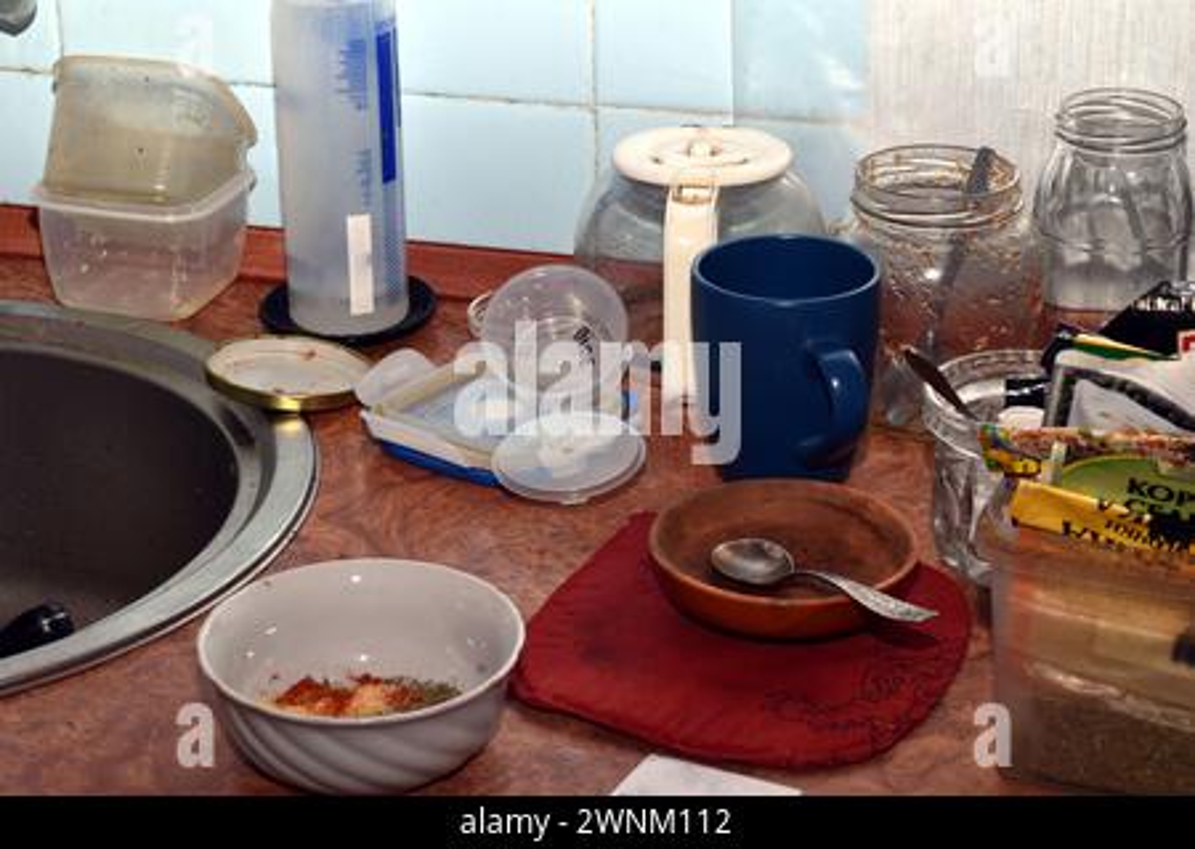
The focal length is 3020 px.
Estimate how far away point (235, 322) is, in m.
1.730
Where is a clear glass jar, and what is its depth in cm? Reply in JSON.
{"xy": [936, 245], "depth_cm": 155.6}
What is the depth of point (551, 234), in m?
1.751
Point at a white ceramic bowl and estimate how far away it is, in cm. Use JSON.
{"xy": [362, 643], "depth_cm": 139.6}
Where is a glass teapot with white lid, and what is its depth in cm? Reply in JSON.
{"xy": [686, 216], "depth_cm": 156.7}
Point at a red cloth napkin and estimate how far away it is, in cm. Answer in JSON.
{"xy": [731, 675], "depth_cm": 137.1}
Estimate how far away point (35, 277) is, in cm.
179.8
